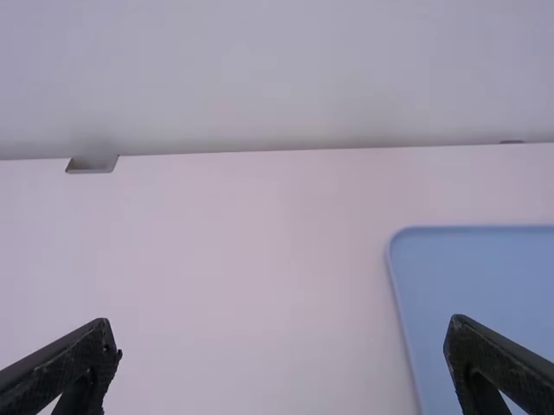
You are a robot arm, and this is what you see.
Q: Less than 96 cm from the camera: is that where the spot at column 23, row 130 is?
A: yep
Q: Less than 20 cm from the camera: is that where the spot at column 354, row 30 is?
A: nope
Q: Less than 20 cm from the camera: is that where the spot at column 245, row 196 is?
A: nope
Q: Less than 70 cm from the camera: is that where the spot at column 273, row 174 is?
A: yep
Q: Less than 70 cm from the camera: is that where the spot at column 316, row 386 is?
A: yep
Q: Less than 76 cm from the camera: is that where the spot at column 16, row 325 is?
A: yep
